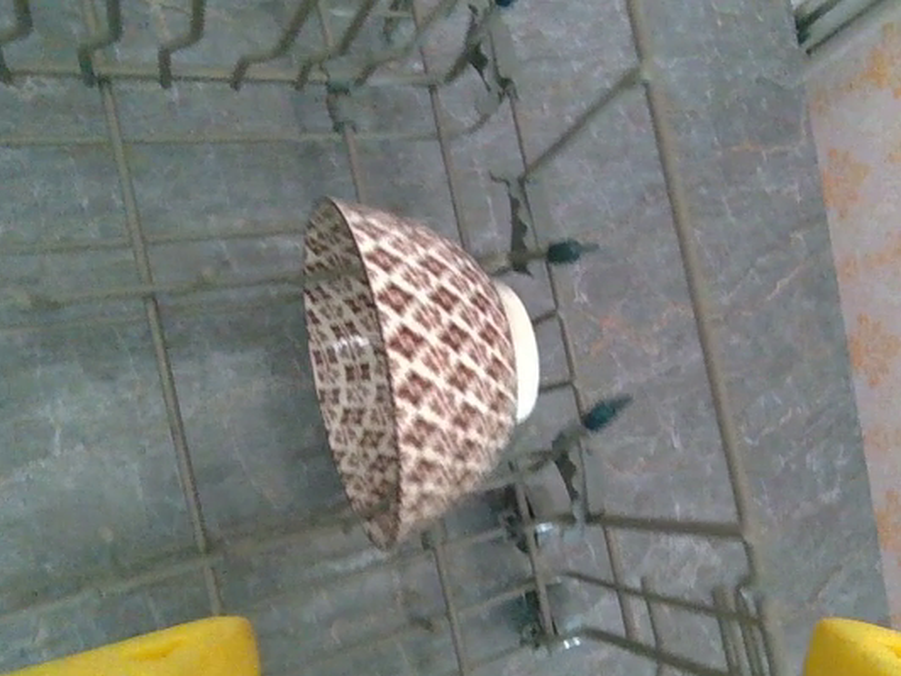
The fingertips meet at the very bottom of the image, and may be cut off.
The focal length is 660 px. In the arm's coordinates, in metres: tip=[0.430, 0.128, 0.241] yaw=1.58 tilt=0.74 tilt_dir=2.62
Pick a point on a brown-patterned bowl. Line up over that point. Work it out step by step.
Brown-patterned bowl: pixel (410, 339)
Going straight down, the gripper lands at: (319, 555)
Offset right in the image ≈ 0.003 m
Offset up in the image ≈ 0.066 m
Image right, in the arm's axes = (cos(yaw), sin(yaw)) = (cos(1.58), sin(1.58)) = (-0.009, 1.000)
Image up, in the arm's axes = (-sin(yaw), cos(yaw)) = (-1.000, -0.009)
Move = offset right × image right + offset up × image up = 0.003 × (-0.009, 1.000) + 0.066 × (-1.000, -0.009) = (-0.066, 0.002) m
New position = tip + move = (0.430, 0.128) + (-0.066, 0.002) = (0.364, 0.130) m
Length of the move = √((-0.066)² + 0.002²) = 0.066 m
Already lined up (within 0.02 m)? 0.066 ≥ 0.02, so no
